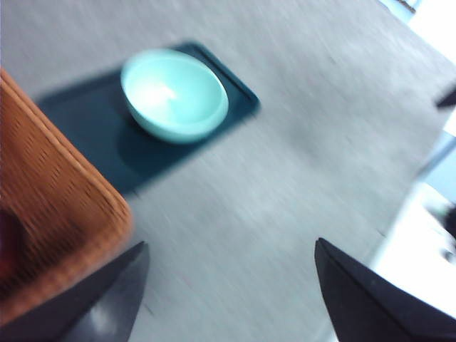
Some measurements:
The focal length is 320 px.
Measured from the fingertips, the bowl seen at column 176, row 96 is 0.350 metres away.
The wicker basket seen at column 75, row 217 lies roughly 0.242 metres from the fingertips.
